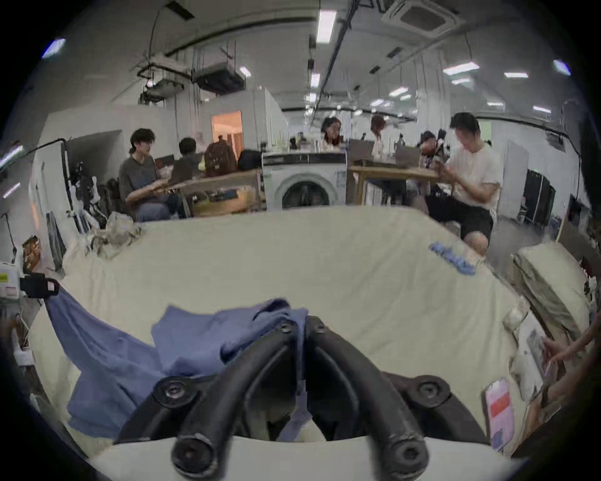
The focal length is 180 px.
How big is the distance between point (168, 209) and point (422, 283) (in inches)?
76.54

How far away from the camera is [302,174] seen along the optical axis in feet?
3.735

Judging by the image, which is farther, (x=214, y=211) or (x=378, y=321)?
(x=214, y=211)

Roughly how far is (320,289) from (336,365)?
33.3 cm

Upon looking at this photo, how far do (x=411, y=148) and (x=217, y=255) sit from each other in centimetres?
175.0

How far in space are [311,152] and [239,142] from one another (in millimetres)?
5257

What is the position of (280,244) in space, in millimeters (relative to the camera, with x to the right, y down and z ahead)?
(-63, 11, 576)

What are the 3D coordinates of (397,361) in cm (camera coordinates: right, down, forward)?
(16.2, 20.2, 22.3)

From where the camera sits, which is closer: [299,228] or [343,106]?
[299,228]

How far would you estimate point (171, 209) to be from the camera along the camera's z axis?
1.428 metres

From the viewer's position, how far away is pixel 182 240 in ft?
2.105

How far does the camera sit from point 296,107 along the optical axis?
225.69 inches

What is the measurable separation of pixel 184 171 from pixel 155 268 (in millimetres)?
1083

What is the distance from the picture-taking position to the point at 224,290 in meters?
0.394

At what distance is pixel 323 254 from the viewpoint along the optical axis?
511mm

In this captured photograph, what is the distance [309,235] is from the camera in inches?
24.45

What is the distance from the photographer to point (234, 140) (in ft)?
16.593

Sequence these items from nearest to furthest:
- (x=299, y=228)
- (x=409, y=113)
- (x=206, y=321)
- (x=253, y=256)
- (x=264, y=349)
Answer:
(x=264, y=349) < (x=206, y=321) < (x=253, y=256) < (x=299, y=228) < (x=409, y=113)

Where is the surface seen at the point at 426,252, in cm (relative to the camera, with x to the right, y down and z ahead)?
(40.8, 3.9, 48.1)

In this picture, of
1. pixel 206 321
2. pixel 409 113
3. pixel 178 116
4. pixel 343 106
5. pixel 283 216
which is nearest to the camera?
pixel 206 321

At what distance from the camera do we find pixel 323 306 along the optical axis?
34.6cm

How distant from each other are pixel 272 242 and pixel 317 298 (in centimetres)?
28.3

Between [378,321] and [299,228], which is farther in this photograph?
[299,228]
